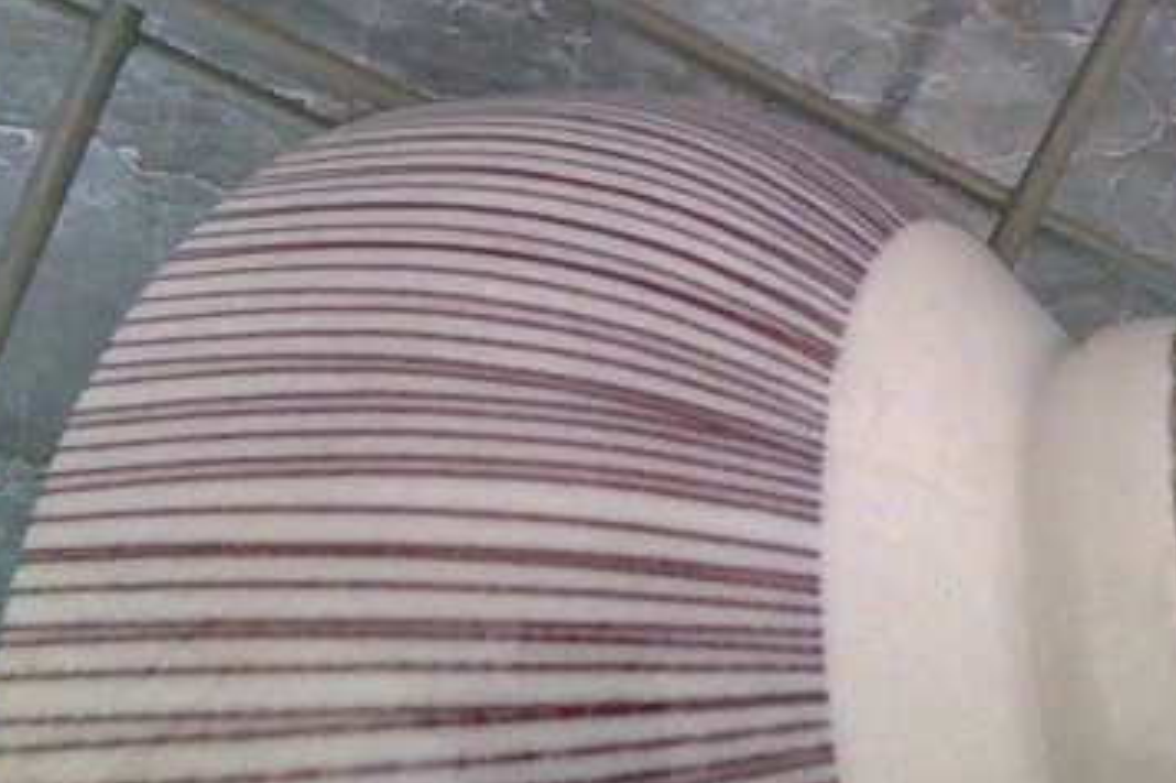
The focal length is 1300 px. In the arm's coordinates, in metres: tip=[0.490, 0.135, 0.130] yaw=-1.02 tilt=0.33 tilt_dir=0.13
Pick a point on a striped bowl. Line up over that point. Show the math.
Striped bowl: at (434, 556)
Where the gripper would land: (715, 732)
Gap right in the image ≈ -0.018 m
Gap up in the image ≈ 0.022 m
Image right, in the arm's axes = (cos(yaw), sin(yaw)) = (cos(-1.02), sin(-1.02)) = (0.523, -0.852)
Image up, in the arm's axes = (-sin(yaw), cos(yaw)) = (0.852, 0.523)
Move = gap right × image right + gap up × image up = -0.018 × (0.523, -0.852) + 0.022 × (0.852, 0.523) = (0.009, 0.027) m
Goal = tip + move = (0.490, 0.135) + (0.009, 0.027) = (0.499, 0.162) m
Distance to move = √(0.009² + 0.027²) = 0.028 m
Lined up already (within 0.02 m)? 0.028 ≥ 0.02, so no
